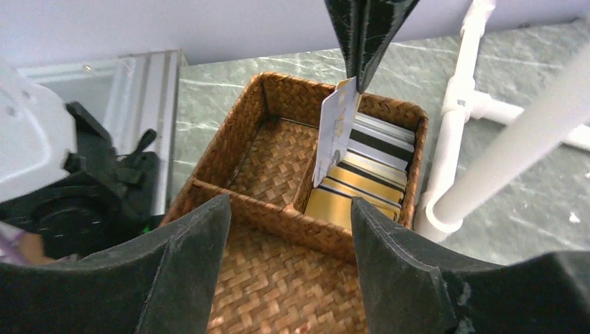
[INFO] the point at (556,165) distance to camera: 36.0 cm
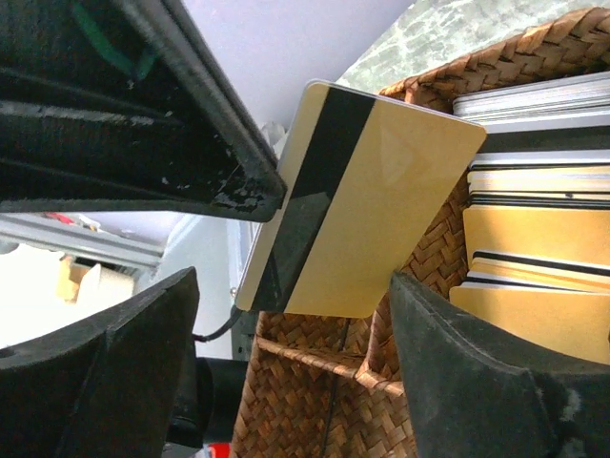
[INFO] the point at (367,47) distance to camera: 39.6 cm
